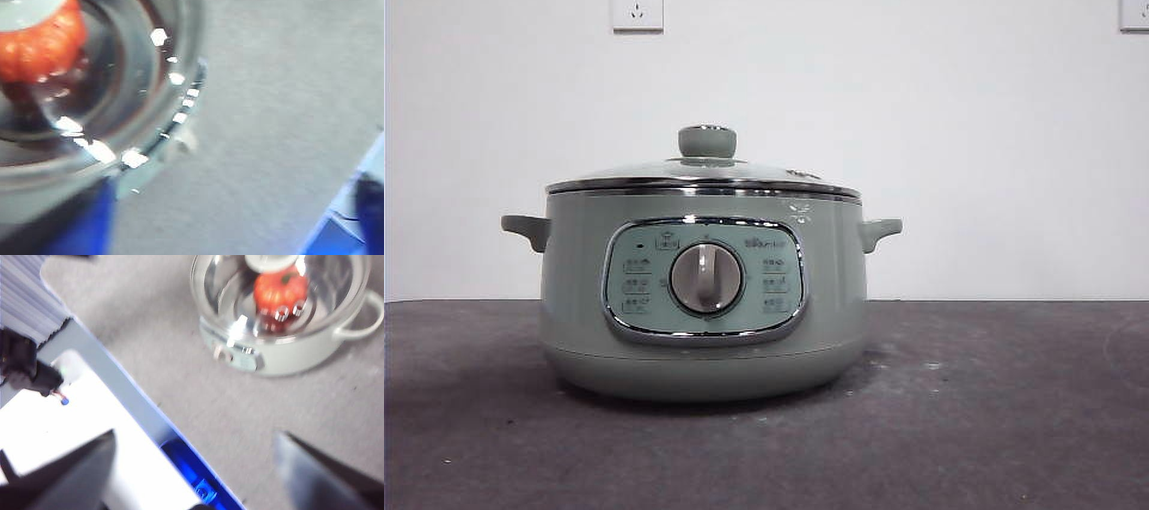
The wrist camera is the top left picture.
How far are the gripper fingertips from the orange pumpkin at pixel (28, 49)? In inches, please. about 10.5 inches
